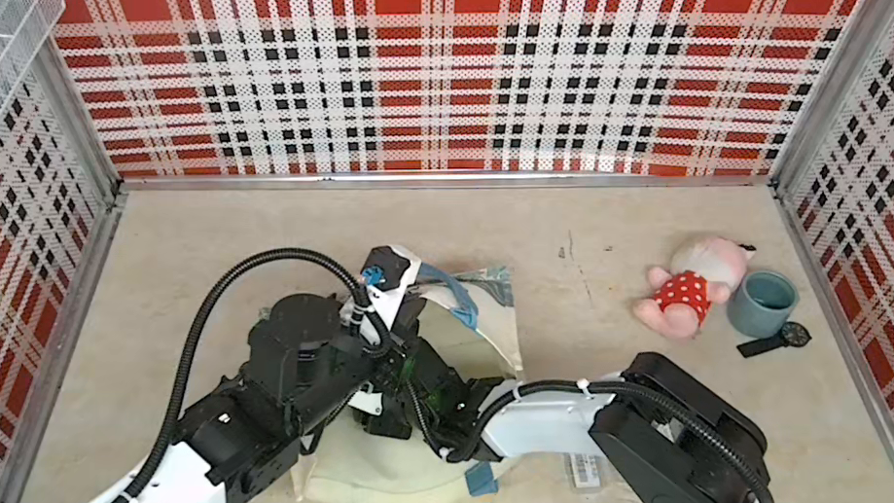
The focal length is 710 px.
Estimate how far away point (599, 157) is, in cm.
127.6
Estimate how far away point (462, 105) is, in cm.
118.5
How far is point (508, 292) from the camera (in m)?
0.94
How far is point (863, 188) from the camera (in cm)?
106.3
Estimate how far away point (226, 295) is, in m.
0.62
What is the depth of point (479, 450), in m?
0.72
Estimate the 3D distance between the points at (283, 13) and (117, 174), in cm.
46.5
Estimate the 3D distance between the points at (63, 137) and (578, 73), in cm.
82.3
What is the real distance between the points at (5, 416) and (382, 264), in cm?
67.8
